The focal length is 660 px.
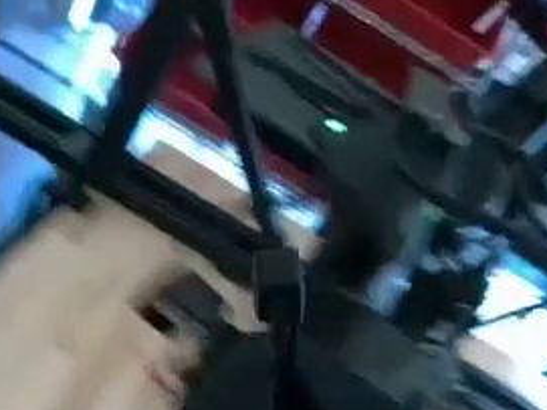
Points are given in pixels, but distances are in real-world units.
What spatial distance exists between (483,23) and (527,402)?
1.679 meters

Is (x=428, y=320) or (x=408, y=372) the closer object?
(x=408, y=372)

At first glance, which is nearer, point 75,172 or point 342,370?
point 342,370

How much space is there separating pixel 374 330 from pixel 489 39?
204.7 cm

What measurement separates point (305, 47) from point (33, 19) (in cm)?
195.8

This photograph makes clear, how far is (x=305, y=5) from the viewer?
2.293 meters

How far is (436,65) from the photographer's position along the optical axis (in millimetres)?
2242

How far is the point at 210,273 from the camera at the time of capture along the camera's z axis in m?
0.656

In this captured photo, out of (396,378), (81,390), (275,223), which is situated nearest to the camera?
(396,378)

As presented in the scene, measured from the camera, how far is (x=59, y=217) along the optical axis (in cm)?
60.2

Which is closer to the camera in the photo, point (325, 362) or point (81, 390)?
point (325, 362)

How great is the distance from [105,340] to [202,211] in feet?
0.778

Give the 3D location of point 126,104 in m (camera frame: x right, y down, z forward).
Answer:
(-0.140, -0.095, 0.622)

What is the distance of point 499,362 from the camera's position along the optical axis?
80.4 centimetres

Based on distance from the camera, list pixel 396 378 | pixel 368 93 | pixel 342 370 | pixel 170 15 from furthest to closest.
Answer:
pixel 368 93 > pixel 170 15 > pixel 396 378 > pixel 342 370

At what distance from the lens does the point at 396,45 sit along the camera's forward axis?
89.28 inches

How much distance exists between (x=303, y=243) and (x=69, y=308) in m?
0.347

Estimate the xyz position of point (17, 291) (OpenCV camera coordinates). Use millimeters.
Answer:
(-201, 68, 496)

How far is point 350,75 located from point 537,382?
80.8 centimetres

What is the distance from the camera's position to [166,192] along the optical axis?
0.707 meters

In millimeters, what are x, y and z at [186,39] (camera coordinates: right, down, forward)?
(-78, -147, 592)

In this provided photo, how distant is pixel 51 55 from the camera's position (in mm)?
2825

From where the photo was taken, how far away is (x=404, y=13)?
2.227 metres
